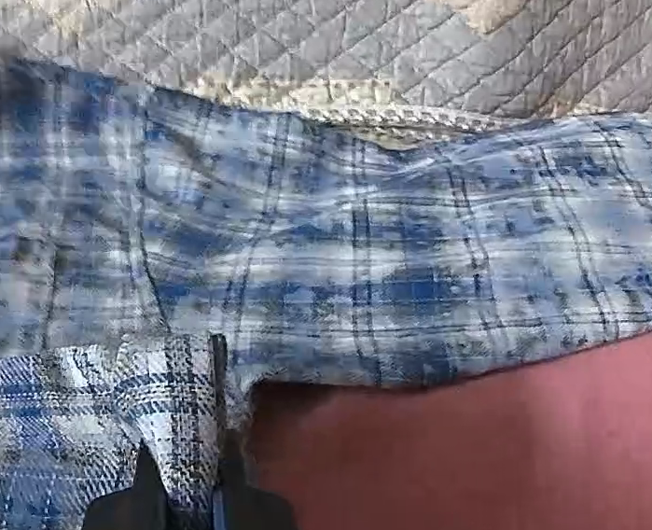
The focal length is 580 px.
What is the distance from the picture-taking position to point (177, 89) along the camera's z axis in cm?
33.5

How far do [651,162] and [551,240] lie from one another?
106mm

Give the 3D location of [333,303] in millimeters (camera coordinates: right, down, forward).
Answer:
(3, 15, 223)

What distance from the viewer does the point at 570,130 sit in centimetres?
31.4

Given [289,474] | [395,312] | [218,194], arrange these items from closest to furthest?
[289,474]
[395,312]
[218,194]

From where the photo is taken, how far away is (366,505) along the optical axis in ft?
0.574

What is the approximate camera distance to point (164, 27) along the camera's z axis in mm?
329

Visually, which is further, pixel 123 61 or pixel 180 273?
pixel 123 61

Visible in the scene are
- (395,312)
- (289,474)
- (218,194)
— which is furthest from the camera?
(218,194)

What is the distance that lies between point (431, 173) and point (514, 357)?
0.115m

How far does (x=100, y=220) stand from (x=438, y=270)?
0.156 metres

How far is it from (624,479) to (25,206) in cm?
29.1

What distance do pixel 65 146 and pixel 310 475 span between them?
0.237 meters

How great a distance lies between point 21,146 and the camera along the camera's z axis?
30.0 centimetres

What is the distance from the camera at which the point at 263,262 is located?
240 millimetres

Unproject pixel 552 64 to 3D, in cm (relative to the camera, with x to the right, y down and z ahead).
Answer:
(17.1, -14.3, 38.2)

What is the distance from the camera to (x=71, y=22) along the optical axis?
1.030ft

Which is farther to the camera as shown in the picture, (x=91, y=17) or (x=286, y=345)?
(x=91, y=17)

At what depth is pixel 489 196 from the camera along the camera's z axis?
274 mm

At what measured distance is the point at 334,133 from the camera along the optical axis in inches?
13.59

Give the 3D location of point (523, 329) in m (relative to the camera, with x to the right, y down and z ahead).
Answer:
(0.078, 0.024, 0.214)

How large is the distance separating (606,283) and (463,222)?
0.072 meters

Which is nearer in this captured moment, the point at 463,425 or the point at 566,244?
the point at 463,425
